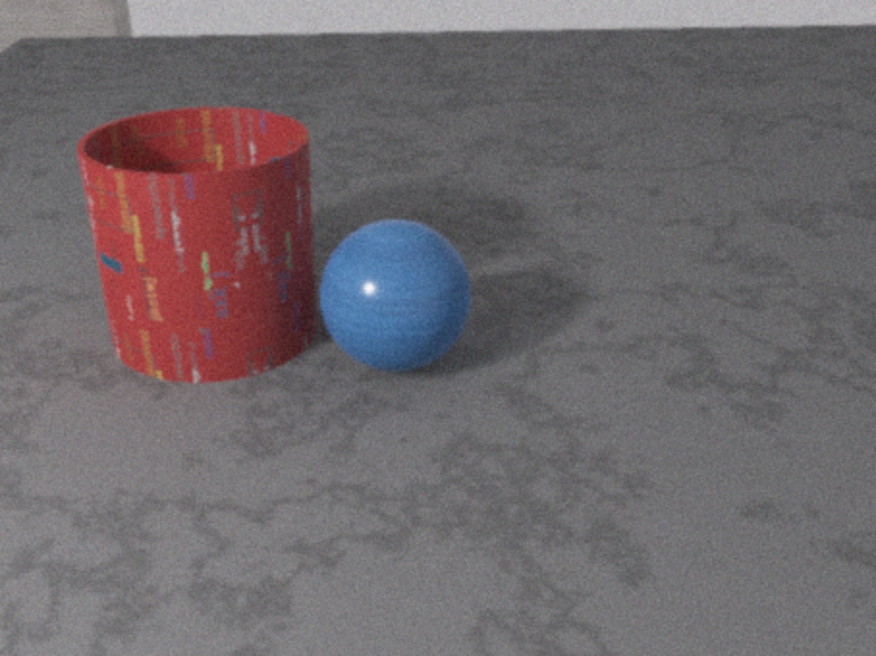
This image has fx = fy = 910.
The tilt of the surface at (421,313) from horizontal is 78°.
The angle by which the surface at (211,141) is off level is 90°.
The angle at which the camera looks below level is 28°.
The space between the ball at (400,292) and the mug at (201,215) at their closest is 1.0 centimetres.
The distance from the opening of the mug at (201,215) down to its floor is 9.0 centimetres.
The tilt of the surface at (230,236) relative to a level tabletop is 90°.
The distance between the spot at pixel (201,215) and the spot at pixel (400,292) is 8.6 centimetres.
